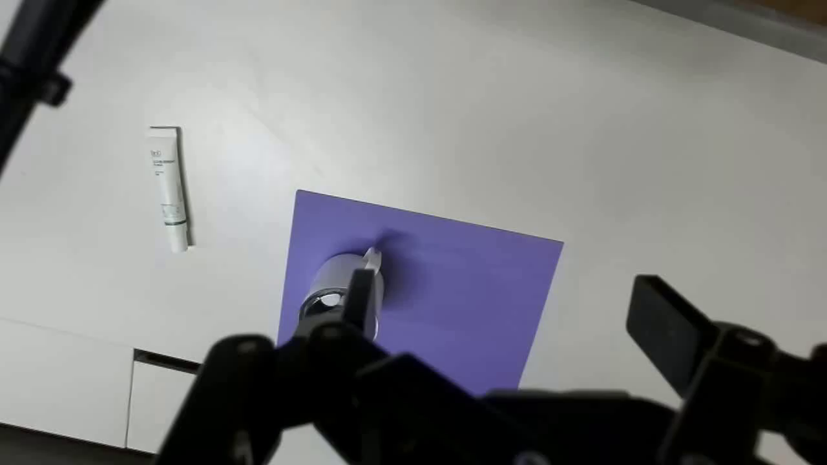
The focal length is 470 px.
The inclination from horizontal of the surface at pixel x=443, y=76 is 0°.
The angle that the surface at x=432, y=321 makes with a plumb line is 90°.
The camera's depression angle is 70°.
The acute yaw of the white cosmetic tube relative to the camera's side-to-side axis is 89°.
